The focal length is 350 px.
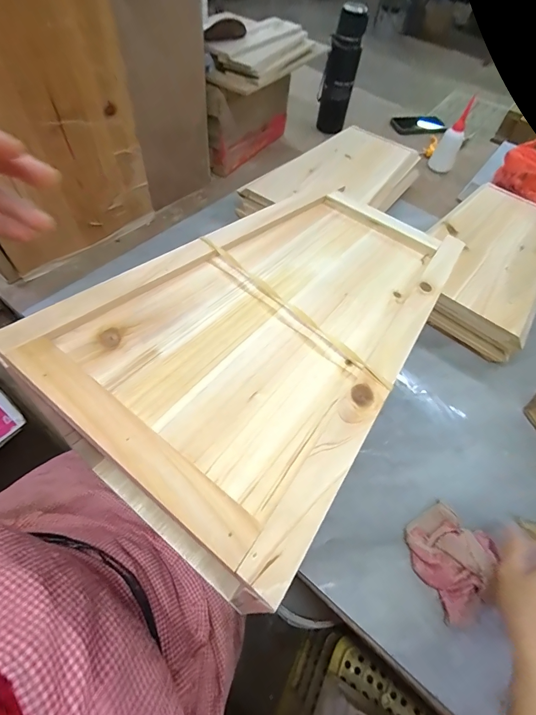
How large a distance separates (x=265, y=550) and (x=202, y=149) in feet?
2.80

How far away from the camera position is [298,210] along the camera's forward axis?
435 mm

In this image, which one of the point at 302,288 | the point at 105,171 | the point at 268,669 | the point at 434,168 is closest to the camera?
the point at 302,288

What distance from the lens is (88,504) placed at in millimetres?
491

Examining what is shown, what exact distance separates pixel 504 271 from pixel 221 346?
585mm

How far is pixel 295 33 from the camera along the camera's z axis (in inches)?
29.97

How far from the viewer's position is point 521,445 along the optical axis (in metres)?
0.52

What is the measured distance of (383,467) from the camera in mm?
479

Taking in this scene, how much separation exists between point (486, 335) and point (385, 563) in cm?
39.1

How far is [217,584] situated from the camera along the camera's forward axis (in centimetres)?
37.0

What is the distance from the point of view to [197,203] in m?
0.79

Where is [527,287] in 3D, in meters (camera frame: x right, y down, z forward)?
(0.445, -0.120, 0.595)

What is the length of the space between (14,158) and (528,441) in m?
0.69

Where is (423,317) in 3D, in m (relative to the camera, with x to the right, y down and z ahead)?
(0.149, -0.039, 0.334)

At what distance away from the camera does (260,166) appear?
0.90 meters

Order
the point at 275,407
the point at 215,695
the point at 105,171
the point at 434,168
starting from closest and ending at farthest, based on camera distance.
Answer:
1. the point at 275,407
2. the point at 215,695
3. the point at 105,171
4. the point at 434,168

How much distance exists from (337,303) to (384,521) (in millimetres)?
289

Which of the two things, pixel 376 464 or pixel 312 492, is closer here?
pixel 312 492

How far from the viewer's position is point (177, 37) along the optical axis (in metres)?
0.58

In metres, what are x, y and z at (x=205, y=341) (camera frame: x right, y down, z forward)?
(-0.052, -0.013, 0.287)

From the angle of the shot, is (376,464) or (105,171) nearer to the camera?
(376,464)

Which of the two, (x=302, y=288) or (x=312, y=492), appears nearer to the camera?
(x=312, y=492)

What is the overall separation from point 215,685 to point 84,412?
388mm
